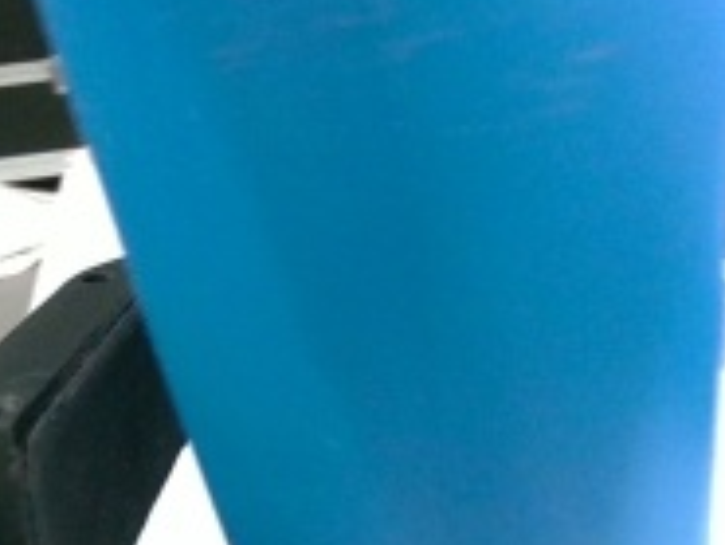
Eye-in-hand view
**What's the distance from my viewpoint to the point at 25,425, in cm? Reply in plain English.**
The point at 25,425 sits 8.0cm from the camera.

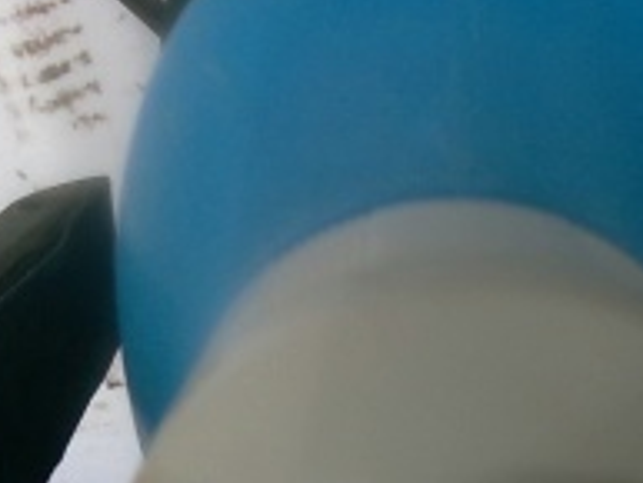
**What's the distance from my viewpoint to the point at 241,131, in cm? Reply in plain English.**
The point at 241,131 sits 7.2cm from the camera.

